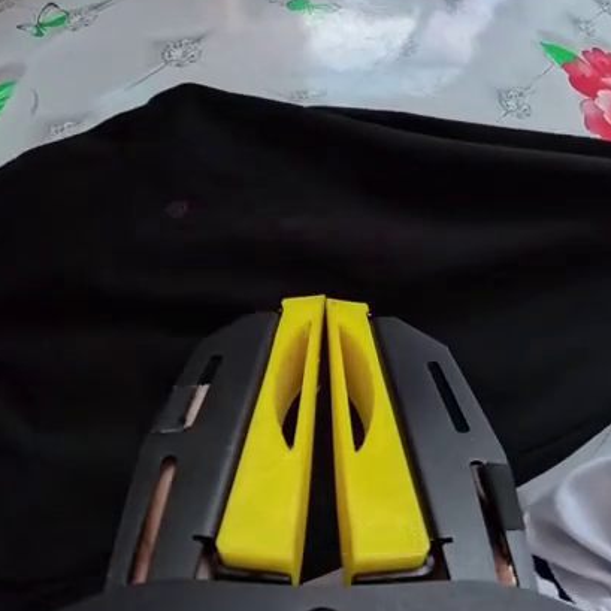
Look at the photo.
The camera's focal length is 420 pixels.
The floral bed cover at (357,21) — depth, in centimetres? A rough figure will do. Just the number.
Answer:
34
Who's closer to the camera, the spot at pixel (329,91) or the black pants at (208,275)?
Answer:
black pants at (208,275)
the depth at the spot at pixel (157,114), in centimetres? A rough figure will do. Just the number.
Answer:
25
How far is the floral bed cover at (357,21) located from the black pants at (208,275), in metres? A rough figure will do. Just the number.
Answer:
0.29
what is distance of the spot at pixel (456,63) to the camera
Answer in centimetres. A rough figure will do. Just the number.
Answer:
34
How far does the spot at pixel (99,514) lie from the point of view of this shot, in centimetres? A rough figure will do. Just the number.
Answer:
19
